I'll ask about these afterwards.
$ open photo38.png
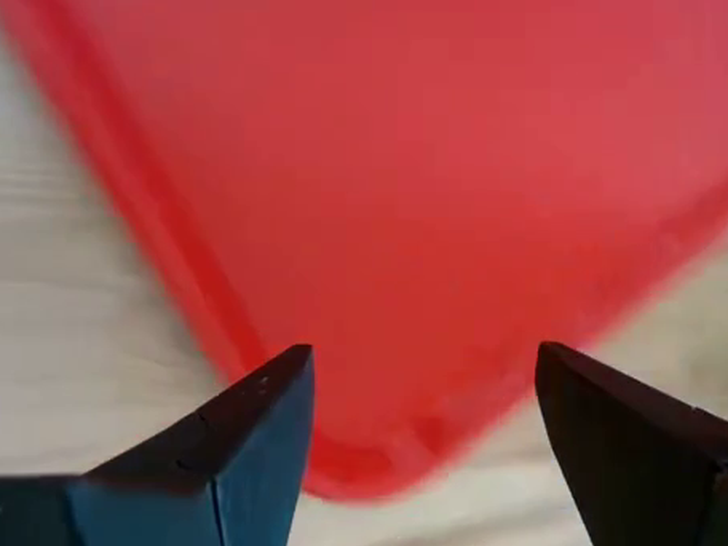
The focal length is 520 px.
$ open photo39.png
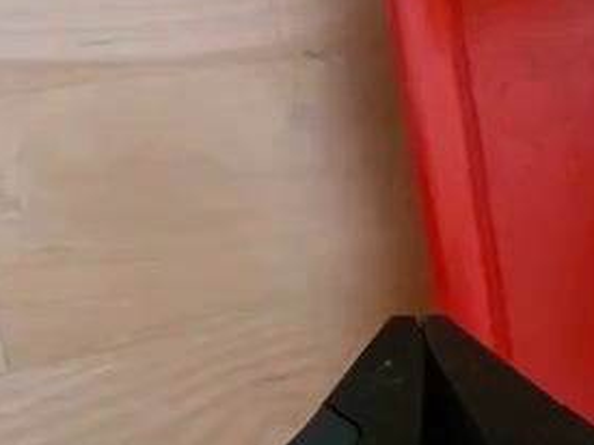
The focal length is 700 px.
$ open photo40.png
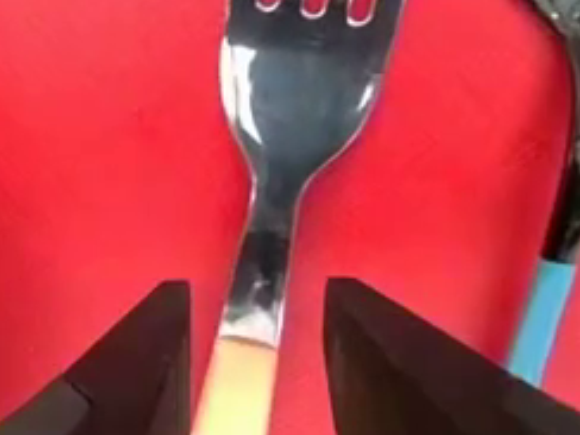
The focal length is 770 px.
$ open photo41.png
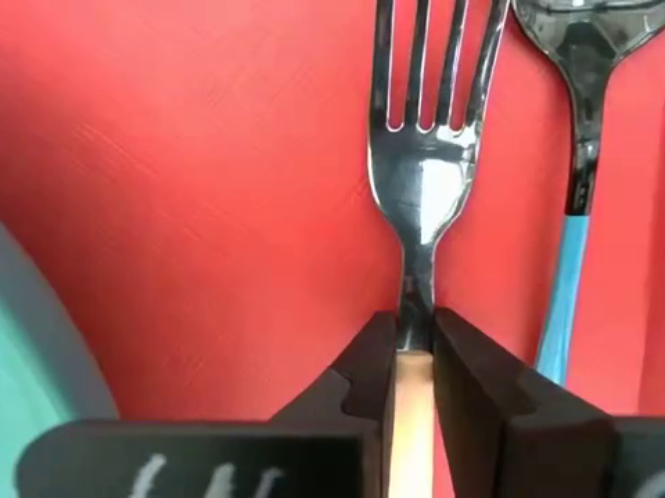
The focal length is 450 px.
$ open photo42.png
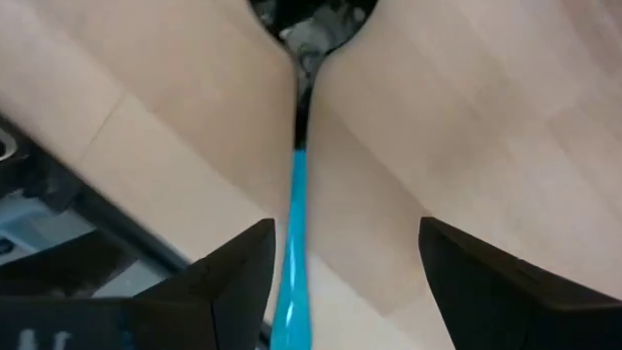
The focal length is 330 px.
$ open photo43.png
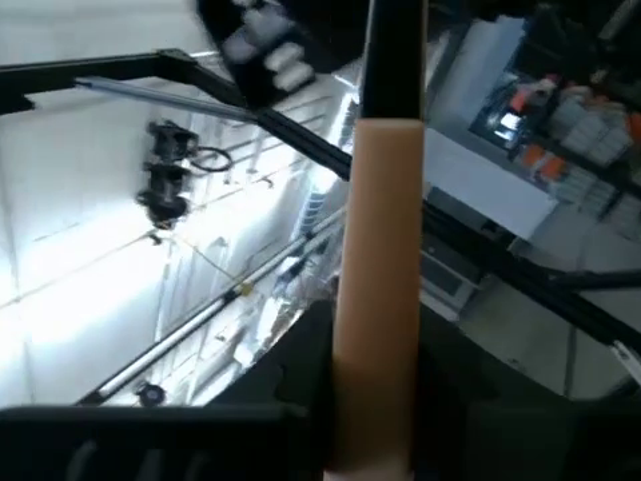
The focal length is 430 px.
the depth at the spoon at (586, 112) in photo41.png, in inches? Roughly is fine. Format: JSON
{"estimate_in": 3}
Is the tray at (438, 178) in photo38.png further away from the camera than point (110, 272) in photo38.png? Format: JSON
{"estimate": true}
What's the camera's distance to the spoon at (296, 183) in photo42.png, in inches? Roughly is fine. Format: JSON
{"estimate_in": 4}
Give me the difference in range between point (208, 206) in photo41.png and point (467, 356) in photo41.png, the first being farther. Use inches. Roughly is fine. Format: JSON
{"estimate_in": 1}
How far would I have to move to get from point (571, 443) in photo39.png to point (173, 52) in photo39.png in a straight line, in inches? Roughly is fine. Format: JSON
{"estimate_in": 4}
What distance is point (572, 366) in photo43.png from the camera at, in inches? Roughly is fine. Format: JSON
{"estimate_in": 127}
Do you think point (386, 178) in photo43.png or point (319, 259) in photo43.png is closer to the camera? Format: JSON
{"estimate": "point (386, 178) in photo43.png"}
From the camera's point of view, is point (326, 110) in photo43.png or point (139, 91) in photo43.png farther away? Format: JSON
{"estimate": "point (326, 110) in photo43.png"}
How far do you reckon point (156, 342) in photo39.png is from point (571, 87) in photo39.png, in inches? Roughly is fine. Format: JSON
{"estimate_in": 4}
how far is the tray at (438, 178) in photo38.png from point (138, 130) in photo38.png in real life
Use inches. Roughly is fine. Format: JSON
{"estimate_in": 5}
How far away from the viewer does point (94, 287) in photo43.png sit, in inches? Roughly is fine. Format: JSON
{"estimate_in": 104}
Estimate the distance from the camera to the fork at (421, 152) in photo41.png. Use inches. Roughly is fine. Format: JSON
{"estimate_in": 4}
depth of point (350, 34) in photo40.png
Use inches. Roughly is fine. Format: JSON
{"estimate_in": 4}
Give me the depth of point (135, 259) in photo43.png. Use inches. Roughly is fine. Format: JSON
{"estimate_in": 112}
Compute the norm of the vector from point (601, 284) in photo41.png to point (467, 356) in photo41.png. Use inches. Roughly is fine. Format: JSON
{"estimate_in": 2}
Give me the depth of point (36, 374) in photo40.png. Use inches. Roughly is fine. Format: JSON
{"estimate_in": 5}
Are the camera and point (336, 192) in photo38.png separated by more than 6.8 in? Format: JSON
{"estimate": true}
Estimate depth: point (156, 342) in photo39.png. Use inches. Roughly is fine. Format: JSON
{"estimate_in": 5}
